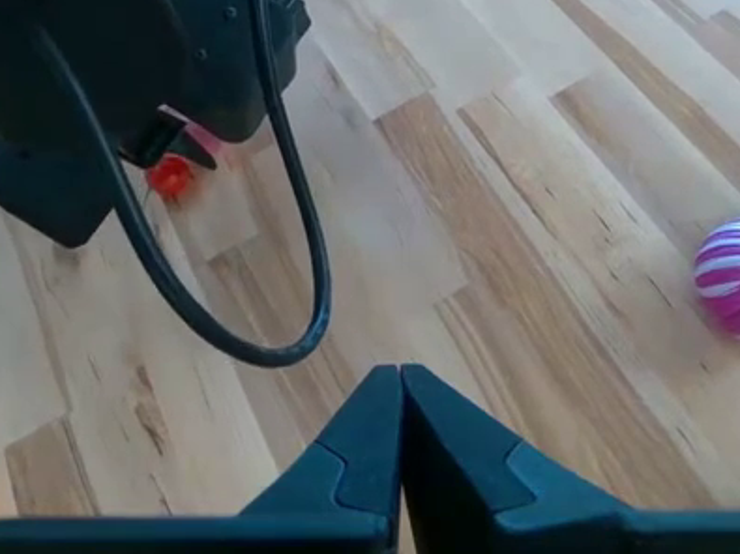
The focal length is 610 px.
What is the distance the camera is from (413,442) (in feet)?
0.288

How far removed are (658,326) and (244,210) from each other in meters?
0.229

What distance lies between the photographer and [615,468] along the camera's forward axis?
0.274 meters

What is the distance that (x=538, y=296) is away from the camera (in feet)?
1.022

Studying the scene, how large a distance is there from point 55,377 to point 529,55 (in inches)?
13.16

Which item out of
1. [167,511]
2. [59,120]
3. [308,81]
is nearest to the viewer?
[59,120]

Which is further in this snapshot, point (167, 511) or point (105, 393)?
point (105, 393)

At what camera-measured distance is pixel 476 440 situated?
0.076 m

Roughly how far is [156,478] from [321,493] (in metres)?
0.270

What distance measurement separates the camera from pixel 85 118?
0.176 meters

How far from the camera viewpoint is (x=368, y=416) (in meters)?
0.082

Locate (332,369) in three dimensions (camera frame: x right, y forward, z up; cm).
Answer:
(-2.0, 31.0, -4.7)

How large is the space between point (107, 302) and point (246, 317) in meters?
0.087

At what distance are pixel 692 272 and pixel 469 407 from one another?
10.36 inches

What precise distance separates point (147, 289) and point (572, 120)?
261 millimetres

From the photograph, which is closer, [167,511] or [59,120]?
[59,120]

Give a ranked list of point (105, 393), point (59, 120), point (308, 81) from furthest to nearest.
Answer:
point (308, 81), point (105, 393), point (59, 120)

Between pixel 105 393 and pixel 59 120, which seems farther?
pixel 105 393

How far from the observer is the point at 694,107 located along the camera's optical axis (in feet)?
1.127

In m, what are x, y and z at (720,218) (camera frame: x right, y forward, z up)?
(0.177, 0.315, 0.030)

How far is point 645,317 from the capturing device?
30.0cm

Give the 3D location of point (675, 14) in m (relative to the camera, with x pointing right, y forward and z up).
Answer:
(0.181, 0.371, 0.156)

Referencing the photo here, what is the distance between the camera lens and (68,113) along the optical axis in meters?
0.174
